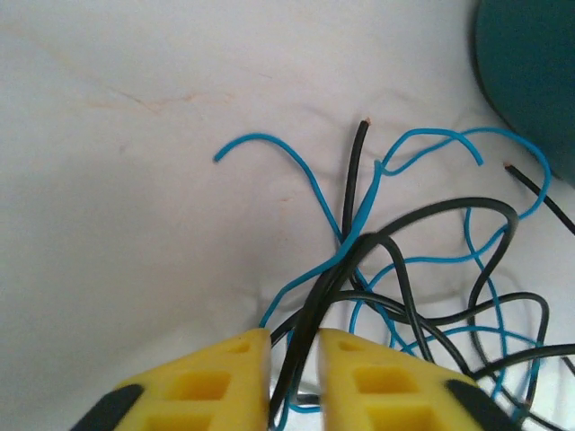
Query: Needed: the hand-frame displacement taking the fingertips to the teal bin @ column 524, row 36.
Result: 8.6 cm to the right, then 7.6 cm up, then 7.8 cm forward.
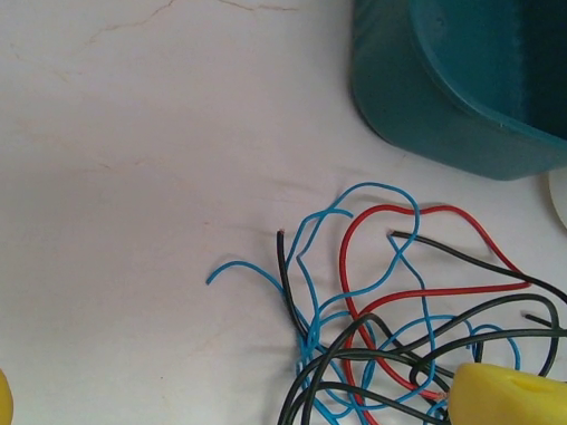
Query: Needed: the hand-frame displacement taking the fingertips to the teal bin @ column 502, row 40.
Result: 20.2 cm to the right, then 5.6 cm up, then 27.7 cm forward.
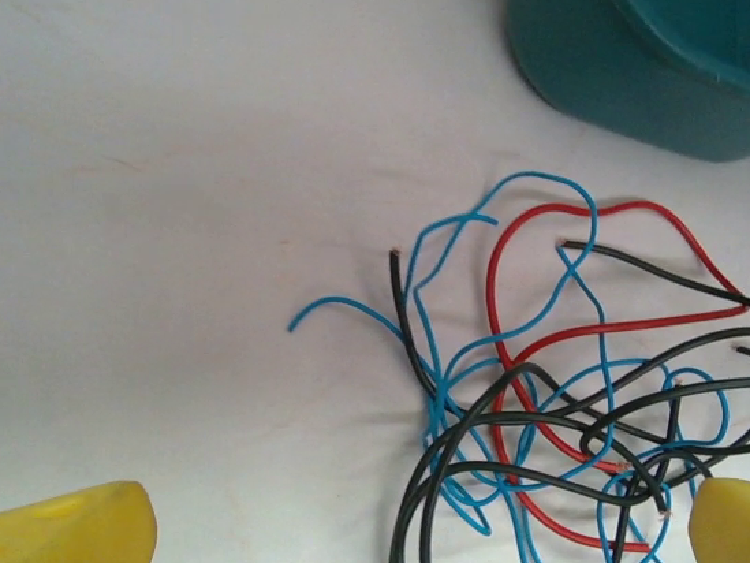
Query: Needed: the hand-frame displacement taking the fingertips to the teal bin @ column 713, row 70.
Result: 8.9 cm to the right, then 6.7 cm up, then 10.7 cm forward.
